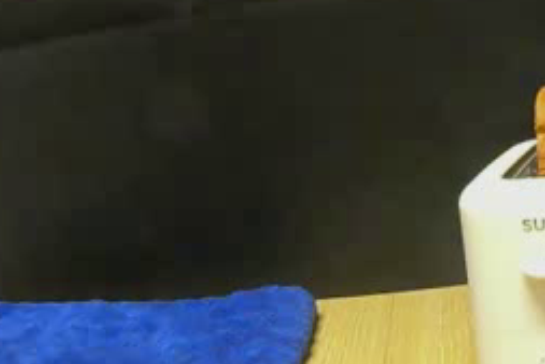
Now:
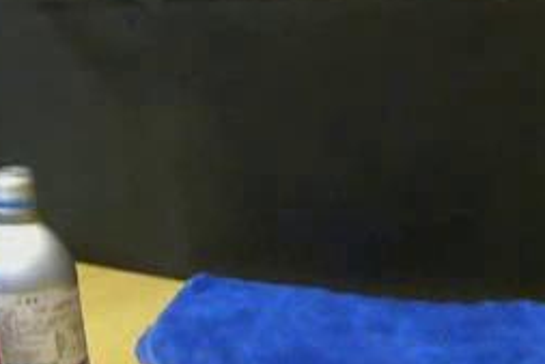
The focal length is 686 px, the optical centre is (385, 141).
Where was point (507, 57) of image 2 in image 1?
[197, 69]
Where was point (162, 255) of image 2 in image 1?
out of view
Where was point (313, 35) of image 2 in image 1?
[38, 76]
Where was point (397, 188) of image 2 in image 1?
[137, 201]
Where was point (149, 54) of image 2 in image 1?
out of view
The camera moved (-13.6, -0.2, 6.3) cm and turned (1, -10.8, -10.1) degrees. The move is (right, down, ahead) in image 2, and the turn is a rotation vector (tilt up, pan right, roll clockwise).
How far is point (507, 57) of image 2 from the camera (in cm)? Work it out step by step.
Same point in image 1: (197, 69)
Lens distortion: too large to triangulate
Estimated depth ~ 54.2 cm
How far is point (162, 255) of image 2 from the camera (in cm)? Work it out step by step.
Same point in image 1: out of view, so can't triangulate
Estimated depth ~ 70.4 cm
